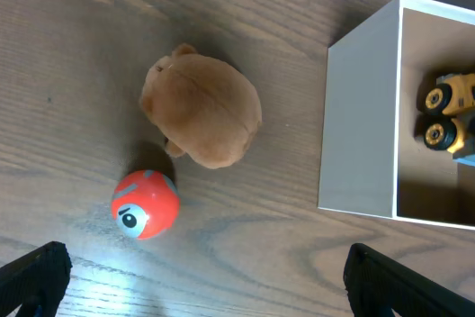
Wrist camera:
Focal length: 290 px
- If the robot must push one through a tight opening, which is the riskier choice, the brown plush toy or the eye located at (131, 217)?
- The brown plush toy
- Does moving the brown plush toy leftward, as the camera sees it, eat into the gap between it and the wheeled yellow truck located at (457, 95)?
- No
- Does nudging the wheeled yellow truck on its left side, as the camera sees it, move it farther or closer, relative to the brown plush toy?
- Farther
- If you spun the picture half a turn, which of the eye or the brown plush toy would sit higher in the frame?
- The eye
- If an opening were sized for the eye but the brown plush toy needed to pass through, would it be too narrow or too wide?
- Too narrow
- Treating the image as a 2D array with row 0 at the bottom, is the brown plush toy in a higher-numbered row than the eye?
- Yes
